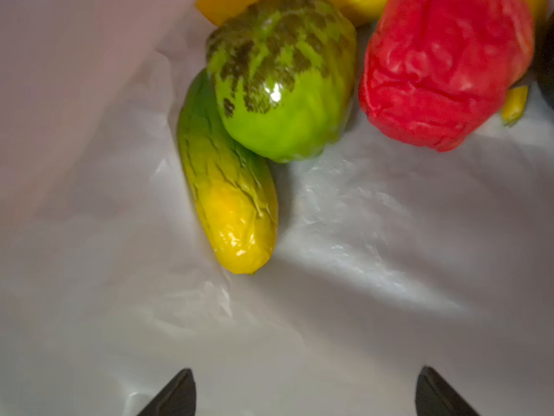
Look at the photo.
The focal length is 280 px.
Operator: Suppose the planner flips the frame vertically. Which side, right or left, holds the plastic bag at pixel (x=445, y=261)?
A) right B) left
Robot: A) right
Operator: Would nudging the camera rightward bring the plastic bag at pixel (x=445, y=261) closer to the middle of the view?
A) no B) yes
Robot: B) yes
